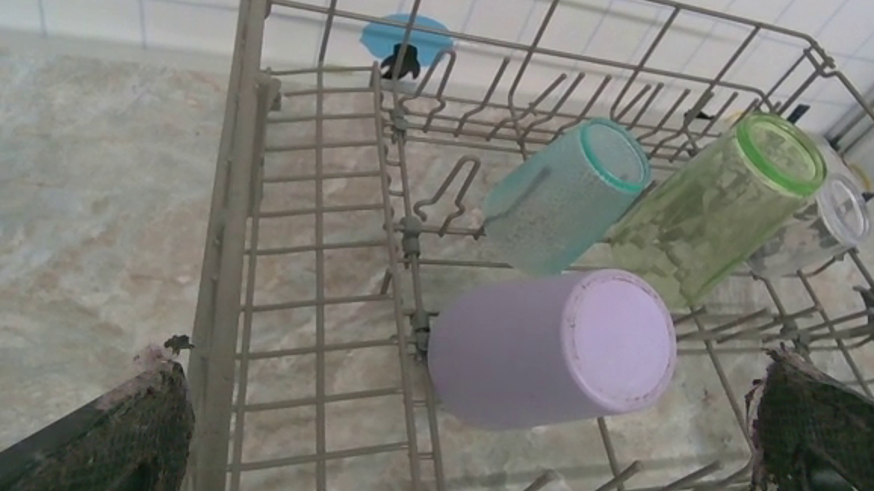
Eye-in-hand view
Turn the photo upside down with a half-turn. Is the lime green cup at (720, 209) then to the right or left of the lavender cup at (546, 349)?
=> left
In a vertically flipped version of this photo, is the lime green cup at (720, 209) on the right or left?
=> right
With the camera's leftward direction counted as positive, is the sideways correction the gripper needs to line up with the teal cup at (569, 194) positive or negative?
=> negative
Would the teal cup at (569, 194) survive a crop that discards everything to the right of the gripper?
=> no
